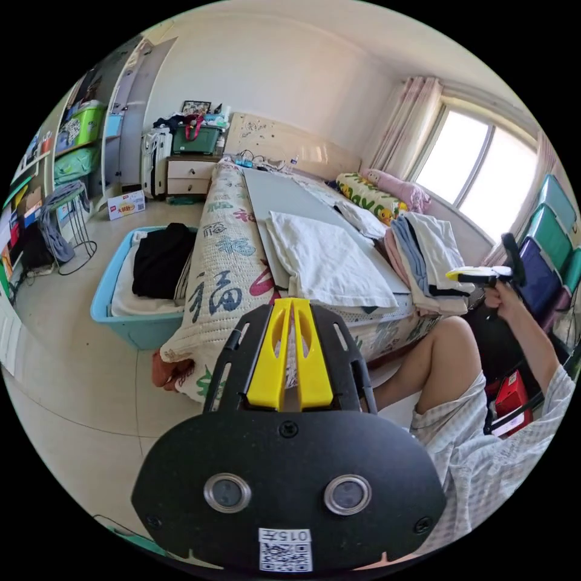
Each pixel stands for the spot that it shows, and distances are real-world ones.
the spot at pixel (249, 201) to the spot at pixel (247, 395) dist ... 69.1 centimeters.
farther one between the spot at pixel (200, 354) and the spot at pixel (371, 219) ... The spot at pixel (371, 219).
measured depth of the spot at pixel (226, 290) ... 25.1 centimeters.
